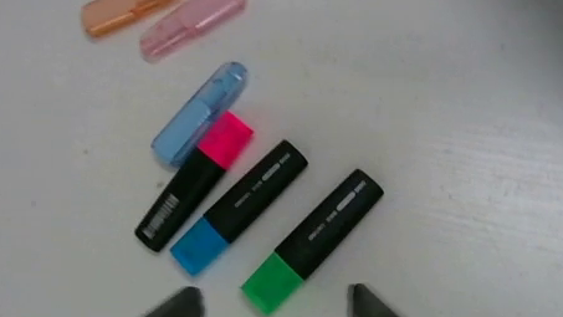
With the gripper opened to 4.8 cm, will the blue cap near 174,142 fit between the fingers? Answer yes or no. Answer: Yes.
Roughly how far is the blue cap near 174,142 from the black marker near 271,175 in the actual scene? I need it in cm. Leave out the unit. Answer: 7.5
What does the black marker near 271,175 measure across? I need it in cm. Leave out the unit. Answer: 2.5
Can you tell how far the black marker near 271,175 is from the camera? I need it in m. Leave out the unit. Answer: 0.309
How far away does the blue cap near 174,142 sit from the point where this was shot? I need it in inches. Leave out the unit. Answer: 13.1
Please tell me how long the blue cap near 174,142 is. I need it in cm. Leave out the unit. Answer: 8.5
